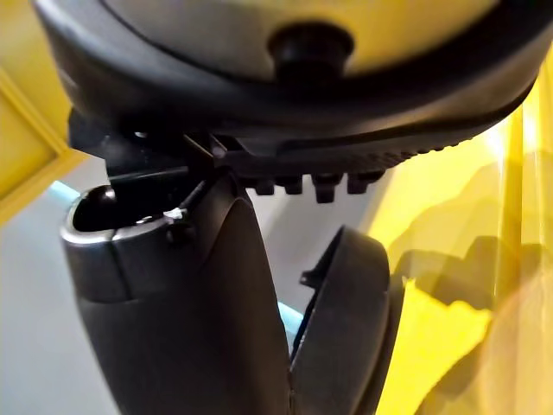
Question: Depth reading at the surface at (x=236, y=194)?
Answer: 7.2 centimeters

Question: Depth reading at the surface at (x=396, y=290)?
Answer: 11.9 centimeters

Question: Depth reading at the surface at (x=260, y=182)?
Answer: 8.6 centimeters

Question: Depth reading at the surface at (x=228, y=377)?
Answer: 6.3 centimeters

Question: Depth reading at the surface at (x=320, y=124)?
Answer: 5.7 centimeters

